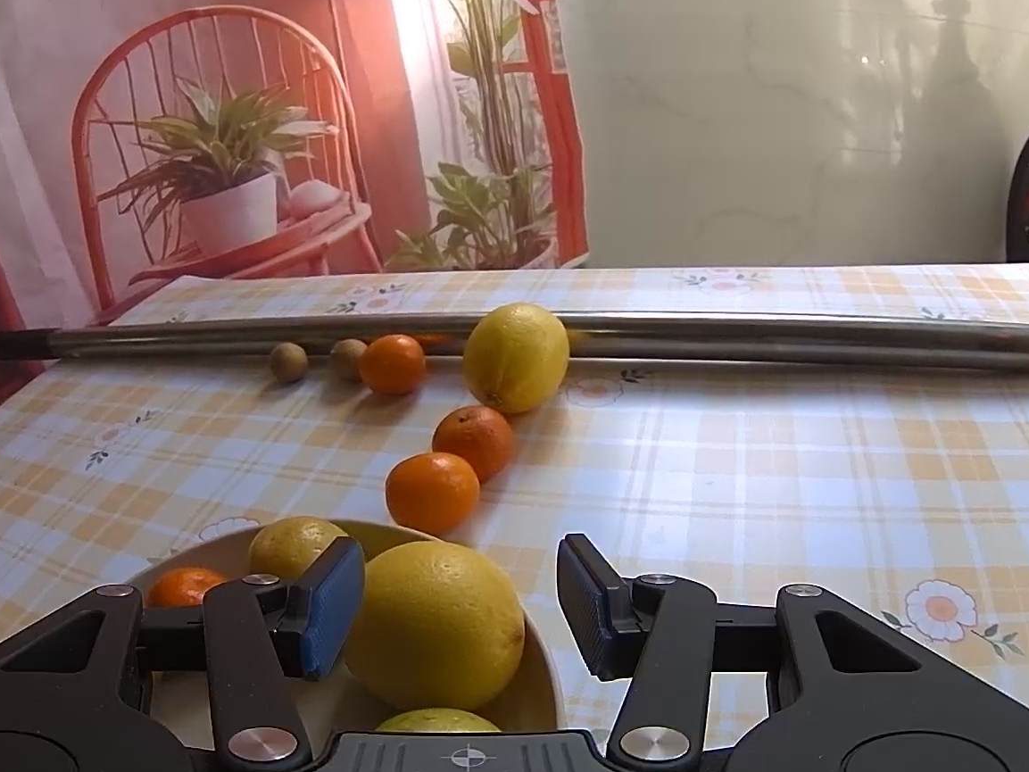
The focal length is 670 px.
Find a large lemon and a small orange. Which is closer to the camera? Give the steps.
Large lemon: at (518, 346), depth ≈ 33.0 cm
Small orange: at (434, 492), depth ≈ 27.6 cm
Depths: 27.6 < 33.0
Closer to the camera: small orange
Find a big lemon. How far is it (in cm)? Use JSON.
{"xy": [285, 548], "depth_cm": 22.6}
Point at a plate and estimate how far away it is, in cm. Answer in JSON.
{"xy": [335, 705], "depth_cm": 21.2}
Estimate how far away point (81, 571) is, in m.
0.299
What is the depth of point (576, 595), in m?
0.115
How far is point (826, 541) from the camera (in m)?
0.236
